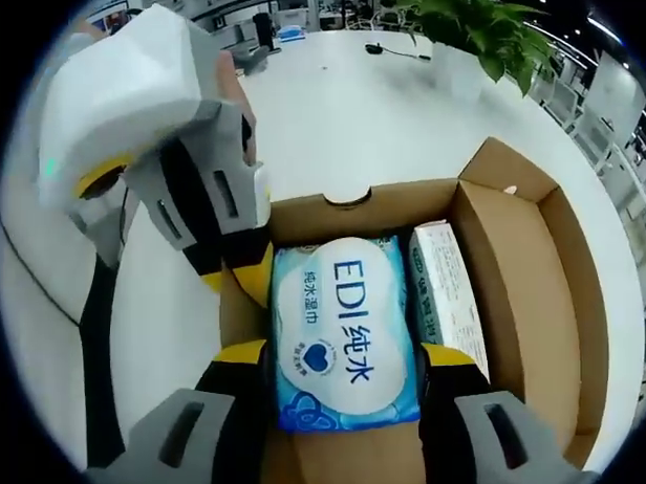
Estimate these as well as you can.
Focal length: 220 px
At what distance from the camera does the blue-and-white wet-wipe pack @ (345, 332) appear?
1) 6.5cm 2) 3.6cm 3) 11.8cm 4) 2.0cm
3

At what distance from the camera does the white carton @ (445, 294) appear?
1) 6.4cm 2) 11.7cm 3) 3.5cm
2

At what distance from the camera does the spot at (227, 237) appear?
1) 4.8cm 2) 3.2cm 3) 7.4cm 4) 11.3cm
4

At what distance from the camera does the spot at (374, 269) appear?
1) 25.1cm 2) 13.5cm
2

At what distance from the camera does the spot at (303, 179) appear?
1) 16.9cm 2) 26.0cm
2

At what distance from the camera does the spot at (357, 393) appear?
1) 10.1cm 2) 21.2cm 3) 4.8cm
1

